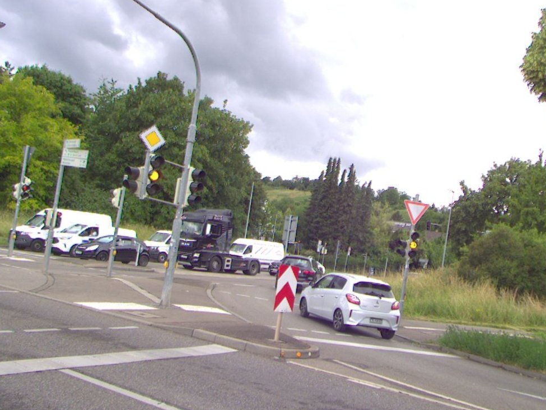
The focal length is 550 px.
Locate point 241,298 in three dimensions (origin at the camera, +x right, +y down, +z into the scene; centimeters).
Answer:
(-103, 304, 1857)

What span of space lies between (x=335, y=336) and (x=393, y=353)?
6.02 ft

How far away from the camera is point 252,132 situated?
64702 millimetres

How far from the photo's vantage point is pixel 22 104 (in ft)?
170

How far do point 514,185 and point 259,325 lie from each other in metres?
34.8

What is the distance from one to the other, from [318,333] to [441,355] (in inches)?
115

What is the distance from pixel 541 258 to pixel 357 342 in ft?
55.5

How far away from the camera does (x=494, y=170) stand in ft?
151

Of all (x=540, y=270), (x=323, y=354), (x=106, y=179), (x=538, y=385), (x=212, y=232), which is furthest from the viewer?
(x=106, y=179)

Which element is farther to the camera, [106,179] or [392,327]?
[106,179]

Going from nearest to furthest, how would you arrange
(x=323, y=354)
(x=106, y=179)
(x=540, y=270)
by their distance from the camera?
(x=323, y=354) < (x=540, y=270) < (x=106, y=179)

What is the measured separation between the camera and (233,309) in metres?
14.6

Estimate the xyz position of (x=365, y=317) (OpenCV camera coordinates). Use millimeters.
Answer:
(2266, 2645, 13192)

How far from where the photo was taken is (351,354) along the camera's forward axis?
32.1 feet

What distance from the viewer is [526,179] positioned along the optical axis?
35.6 meters

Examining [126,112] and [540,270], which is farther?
[126,112]

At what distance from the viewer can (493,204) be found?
42131 mm

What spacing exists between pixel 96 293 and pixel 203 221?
19457 mm

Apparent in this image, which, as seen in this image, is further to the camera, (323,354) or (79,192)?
(79,192)

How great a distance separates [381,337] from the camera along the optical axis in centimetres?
1439

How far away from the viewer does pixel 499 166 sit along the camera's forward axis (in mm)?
45525

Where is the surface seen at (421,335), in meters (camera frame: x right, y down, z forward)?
(4.37, 3.68, 15.67)

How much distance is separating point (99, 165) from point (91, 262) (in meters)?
33.5
